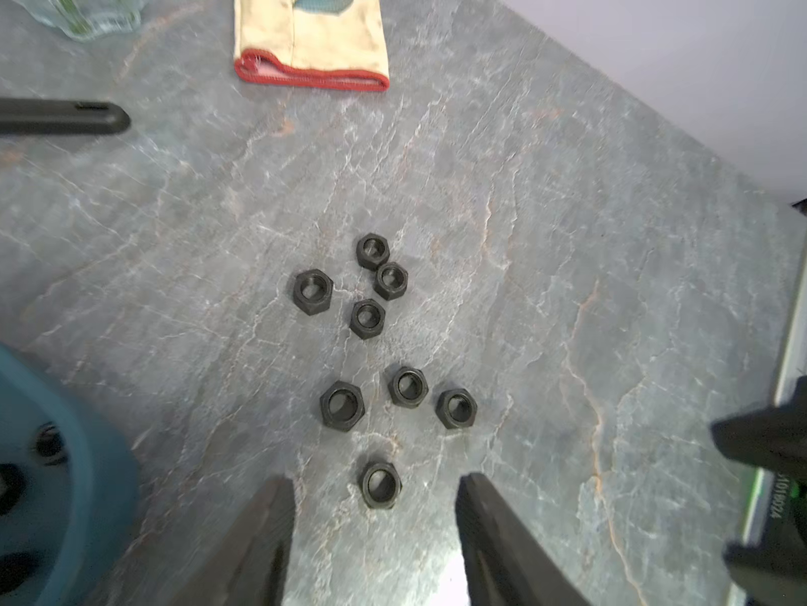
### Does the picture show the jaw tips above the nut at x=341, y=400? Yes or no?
no

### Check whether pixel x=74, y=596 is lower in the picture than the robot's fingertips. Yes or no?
yes

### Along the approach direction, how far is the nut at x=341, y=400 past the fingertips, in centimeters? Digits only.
8.9

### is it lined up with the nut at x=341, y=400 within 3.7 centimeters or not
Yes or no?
no

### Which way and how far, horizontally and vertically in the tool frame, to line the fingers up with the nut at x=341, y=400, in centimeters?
left 1.7, then down 5.1

